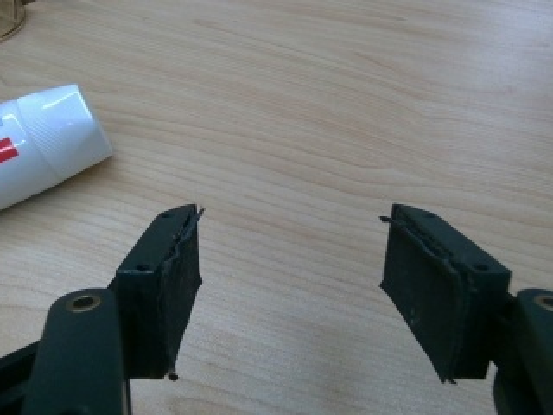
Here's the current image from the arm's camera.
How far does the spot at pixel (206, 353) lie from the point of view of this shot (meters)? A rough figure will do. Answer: The depth is 0.13 m.
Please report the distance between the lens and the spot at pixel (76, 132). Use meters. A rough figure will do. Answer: It's roughly 0.15 m from the lens.
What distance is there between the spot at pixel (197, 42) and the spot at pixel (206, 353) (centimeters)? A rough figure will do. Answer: 20 cm or so.
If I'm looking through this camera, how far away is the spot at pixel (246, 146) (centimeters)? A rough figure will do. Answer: Somewhere near 19 cm.
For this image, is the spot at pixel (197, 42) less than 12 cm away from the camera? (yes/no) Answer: no
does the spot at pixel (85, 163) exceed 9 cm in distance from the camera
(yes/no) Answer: yes
